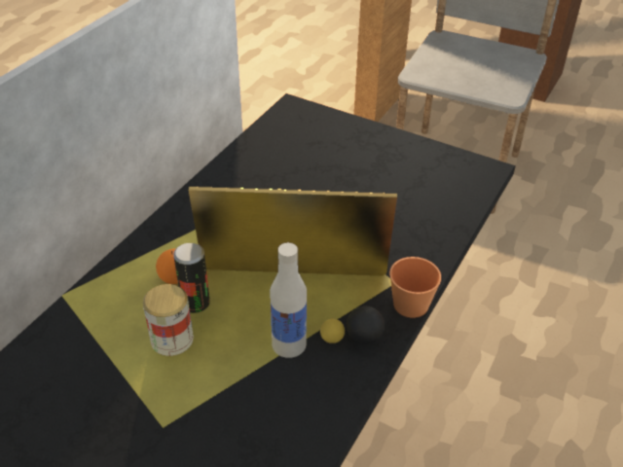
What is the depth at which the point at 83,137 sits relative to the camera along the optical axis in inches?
60.34

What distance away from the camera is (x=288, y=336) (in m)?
1.26

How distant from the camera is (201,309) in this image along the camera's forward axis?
1.37 m

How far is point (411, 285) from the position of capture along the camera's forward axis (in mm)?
1408

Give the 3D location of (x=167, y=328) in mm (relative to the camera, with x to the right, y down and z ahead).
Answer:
(-239, 158, 1247)

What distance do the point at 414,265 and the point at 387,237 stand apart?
0.249 ft

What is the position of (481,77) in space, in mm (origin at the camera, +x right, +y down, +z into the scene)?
(583, -536, 2574)

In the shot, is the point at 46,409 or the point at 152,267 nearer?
the point at 46,409

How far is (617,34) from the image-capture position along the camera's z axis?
3784 mm

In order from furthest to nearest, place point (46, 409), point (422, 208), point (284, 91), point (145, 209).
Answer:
point (284, 91), point (145, 209), point (422, 208), point (46, 409)

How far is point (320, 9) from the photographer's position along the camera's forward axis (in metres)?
3.95

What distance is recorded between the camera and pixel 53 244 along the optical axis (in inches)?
61.57

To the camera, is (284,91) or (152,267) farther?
(284,91)

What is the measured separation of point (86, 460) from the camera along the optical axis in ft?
3.77

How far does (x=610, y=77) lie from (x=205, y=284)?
277.5cm

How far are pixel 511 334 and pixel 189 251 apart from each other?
1352 millimetres

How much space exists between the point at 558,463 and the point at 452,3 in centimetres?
163.1
